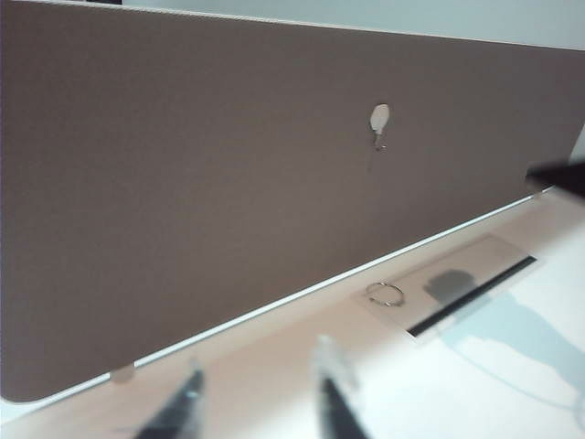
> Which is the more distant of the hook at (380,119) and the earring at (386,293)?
the earring
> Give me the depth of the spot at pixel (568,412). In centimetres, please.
approximately 45.7 cm
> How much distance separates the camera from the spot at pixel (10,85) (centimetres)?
approximately 25.0 cm
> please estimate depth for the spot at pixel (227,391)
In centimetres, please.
approximately 42.5 cm
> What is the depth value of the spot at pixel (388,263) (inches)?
approximately 26.7 in
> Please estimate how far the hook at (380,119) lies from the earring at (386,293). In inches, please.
approximately 10.0 in
